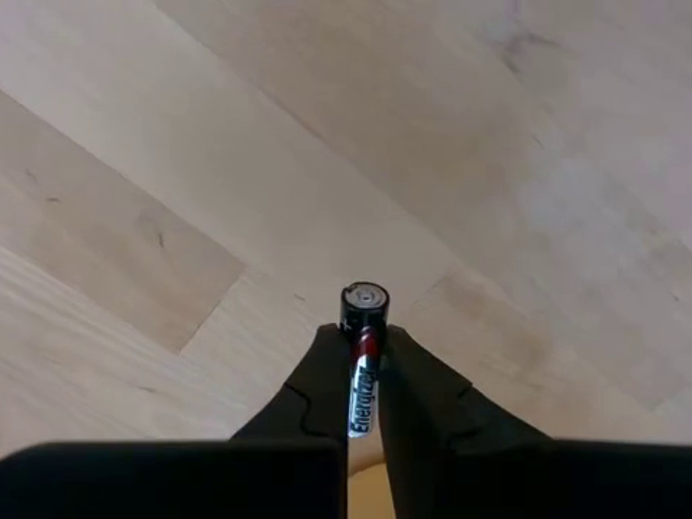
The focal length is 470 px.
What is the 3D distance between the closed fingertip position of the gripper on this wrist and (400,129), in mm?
62

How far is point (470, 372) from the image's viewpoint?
0.172 meters

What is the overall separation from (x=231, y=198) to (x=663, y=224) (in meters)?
0.132

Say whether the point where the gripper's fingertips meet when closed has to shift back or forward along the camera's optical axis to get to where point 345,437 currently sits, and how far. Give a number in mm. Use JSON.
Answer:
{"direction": "back", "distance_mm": 49}

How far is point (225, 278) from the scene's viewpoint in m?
0.154

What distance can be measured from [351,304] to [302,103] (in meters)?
0.064

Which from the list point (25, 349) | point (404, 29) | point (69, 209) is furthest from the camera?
point (25, 349)

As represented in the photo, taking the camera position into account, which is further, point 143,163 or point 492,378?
point 492,378

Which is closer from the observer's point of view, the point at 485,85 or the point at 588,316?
the point at 485,85

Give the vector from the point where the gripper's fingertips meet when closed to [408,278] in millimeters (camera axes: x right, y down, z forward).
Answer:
(16, -13, 45)

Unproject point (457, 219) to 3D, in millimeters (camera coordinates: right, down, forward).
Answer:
(34, -12, 145)

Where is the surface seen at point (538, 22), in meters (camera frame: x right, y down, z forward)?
(0.049, -0.061, 0.122)

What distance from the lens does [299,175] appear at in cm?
13.9

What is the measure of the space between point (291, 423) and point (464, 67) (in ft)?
0.344

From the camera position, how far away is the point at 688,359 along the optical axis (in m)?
0.169

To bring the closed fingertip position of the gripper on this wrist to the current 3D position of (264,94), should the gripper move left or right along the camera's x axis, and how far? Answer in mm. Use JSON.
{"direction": "left", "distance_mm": 27}

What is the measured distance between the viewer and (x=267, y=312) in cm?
16.0

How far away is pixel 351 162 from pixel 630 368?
4.93 inches

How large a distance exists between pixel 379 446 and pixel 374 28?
149 millimetres

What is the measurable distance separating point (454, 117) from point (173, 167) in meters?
0.083

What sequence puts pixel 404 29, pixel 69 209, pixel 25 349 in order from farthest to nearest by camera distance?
pixel 25 349 > pixel 69 209 > pixel 404 29

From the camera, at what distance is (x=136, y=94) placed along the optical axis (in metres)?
0.128

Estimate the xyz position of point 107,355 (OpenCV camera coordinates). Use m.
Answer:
(-0.089, 0.036, 0.168)

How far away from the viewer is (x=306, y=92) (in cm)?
12.9

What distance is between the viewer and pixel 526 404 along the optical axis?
0.178 metres

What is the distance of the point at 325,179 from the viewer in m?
0.140
